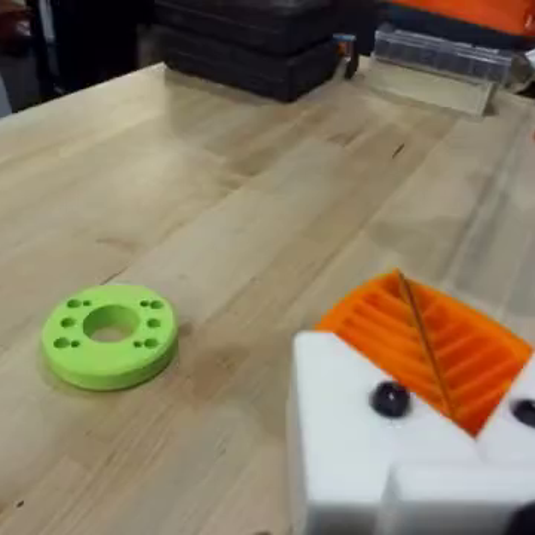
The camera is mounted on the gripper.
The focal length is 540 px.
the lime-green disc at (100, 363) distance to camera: 14 in
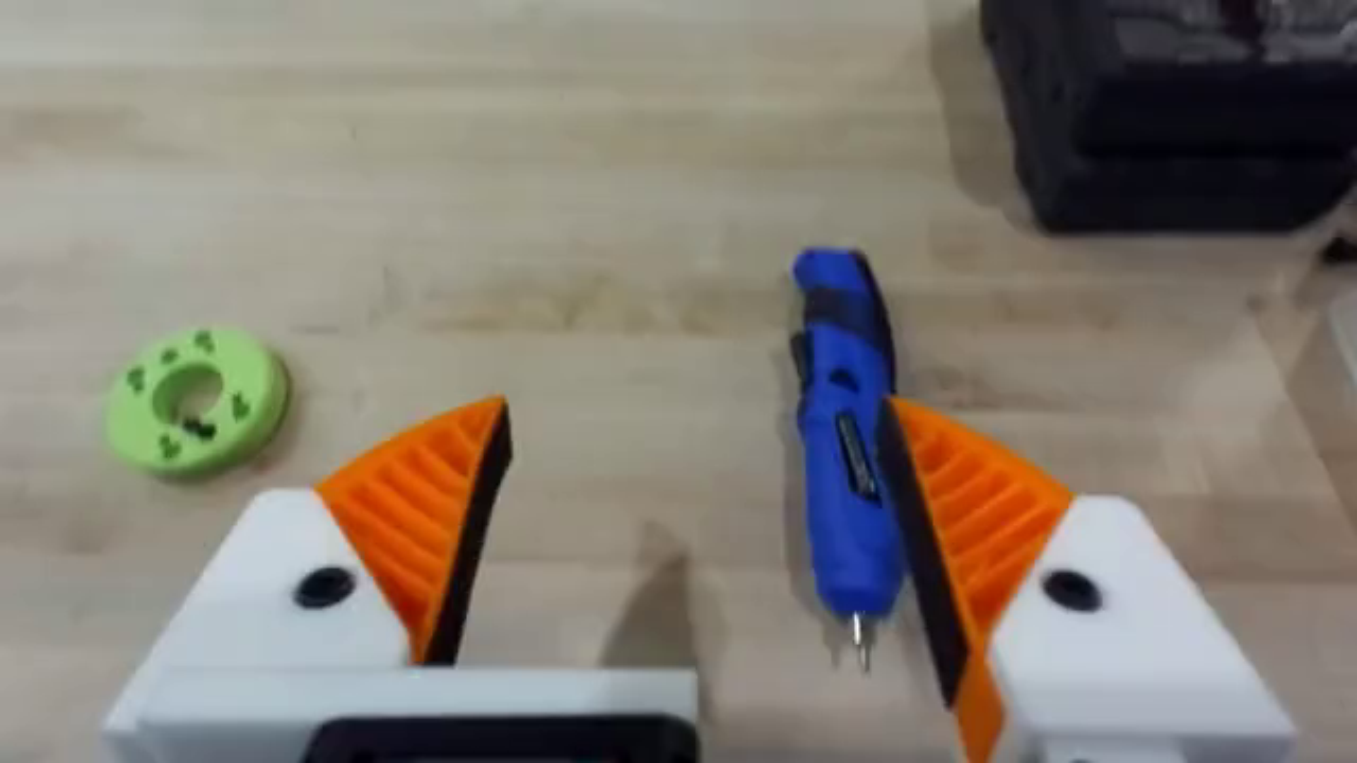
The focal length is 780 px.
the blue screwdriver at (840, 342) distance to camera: 16 in
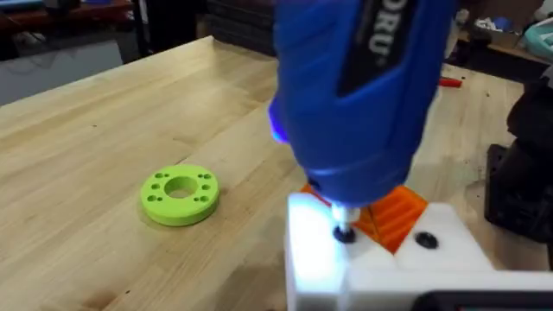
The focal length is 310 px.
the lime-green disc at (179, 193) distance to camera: 15 in
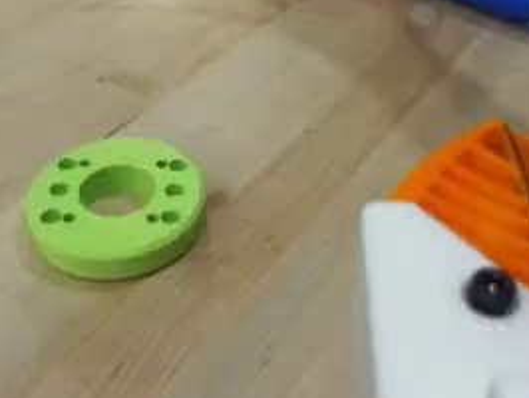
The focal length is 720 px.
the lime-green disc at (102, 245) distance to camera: 14 in
